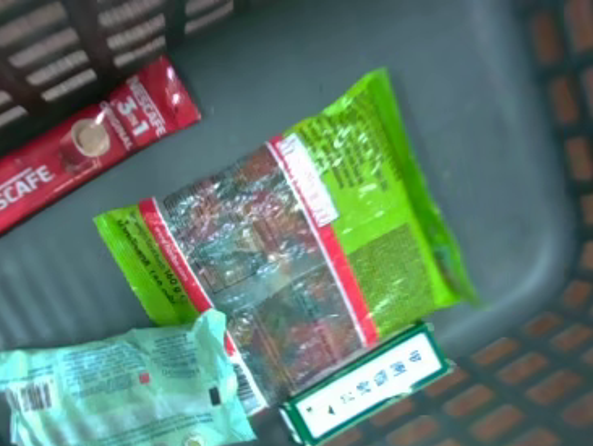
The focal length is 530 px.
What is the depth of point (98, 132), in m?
0.257
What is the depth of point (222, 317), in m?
0.276
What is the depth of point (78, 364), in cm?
26.4
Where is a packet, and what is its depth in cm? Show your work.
Location: (146, 111)
Edges: (32, 141), (64, 194)
Size in the image = √((64 - 32)² + (194 - 141)²) = 62 px
True size ≈ 2.9 cm
Depth = focal length × true size / size in the image = 530 × 2.9 / 62 = 24.8 cm
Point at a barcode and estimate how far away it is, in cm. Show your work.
Location: (31, 396)
Edges: (11, 400), (52, 393)
Size in the image = √((52 - 11)² + (400 - 393)²) = 42 px
True size ≈ 2.1 cm
Depth = focal length × true size / size in the image = 530 × 2.1 / 42 = 26.5 cm
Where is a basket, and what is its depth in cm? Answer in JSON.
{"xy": [585, 104], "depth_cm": 28.1}
